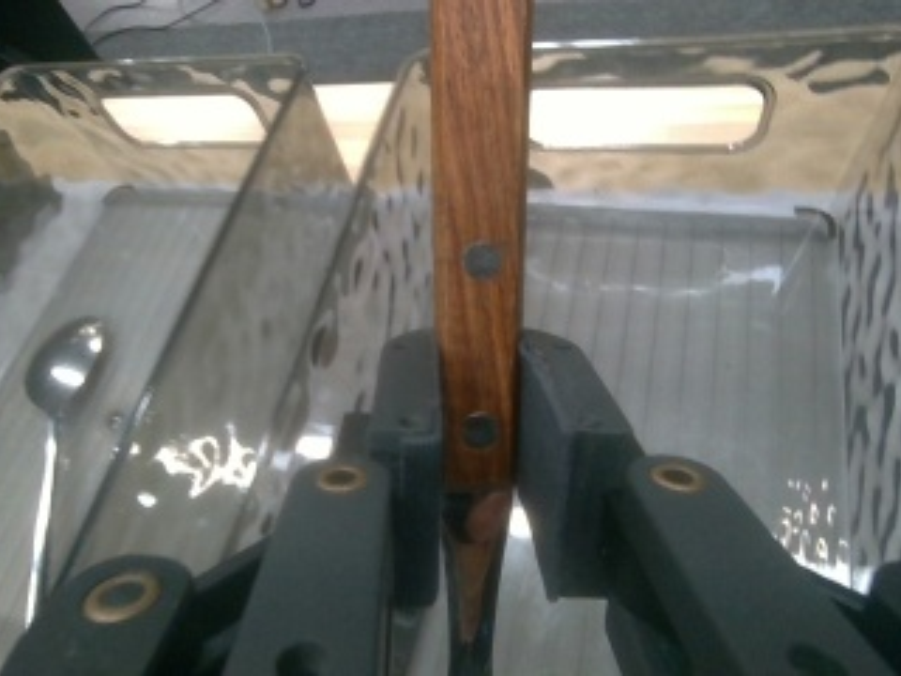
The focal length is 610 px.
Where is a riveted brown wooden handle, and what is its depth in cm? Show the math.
Location: (499, 77)
Edge pixels: (435, 245), (522, 245)
Size in pixels = 522 - 435 = 87 px
Physical size ≈ 1.2 cm
Distance from the camera = focal length × physical size / size in pixels = 610 × 1.2 / 87 = 8.4 cm
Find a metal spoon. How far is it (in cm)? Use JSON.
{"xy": [63, 367], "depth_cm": 27.6}
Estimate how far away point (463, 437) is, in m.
0.089
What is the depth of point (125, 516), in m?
0.162
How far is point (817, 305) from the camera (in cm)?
21.7
